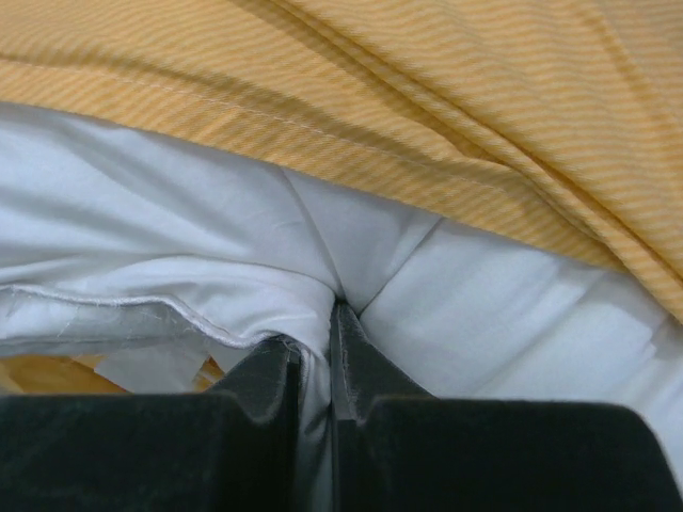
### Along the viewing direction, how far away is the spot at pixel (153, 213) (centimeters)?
10.2 cm.

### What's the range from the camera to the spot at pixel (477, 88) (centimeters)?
10.3 cm.

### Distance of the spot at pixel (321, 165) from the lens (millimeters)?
101 mm.

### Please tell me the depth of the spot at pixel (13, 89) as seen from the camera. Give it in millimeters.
94 mm.

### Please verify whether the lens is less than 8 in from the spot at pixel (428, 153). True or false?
True.

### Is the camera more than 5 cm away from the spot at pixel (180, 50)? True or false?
True.

